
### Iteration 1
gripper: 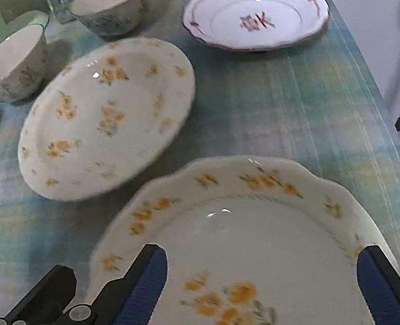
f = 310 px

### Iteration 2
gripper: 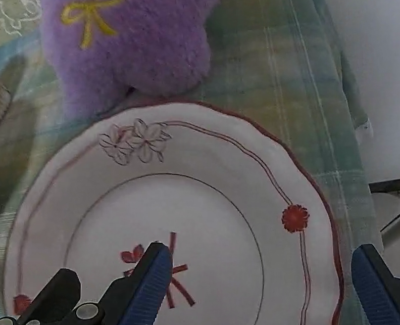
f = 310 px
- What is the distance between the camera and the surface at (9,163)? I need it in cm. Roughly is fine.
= 24
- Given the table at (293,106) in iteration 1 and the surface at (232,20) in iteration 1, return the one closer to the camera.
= table at (293,106) in iteration 1
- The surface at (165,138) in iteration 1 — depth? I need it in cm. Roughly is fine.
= 26
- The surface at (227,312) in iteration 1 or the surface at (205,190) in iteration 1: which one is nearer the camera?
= surface at (227,312) in iteration 1
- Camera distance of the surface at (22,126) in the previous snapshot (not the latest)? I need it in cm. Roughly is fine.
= 37
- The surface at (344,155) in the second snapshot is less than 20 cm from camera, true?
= yes
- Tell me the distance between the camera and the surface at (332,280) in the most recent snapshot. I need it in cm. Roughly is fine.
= 10
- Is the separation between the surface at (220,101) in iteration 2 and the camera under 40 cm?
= yes
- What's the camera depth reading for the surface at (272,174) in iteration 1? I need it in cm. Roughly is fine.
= 22
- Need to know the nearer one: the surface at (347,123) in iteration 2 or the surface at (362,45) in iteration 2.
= surface at (347,123) in iteration 2
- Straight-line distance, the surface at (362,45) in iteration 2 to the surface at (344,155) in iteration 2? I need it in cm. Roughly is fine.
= 27
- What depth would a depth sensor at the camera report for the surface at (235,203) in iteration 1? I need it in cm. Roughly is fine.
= 23
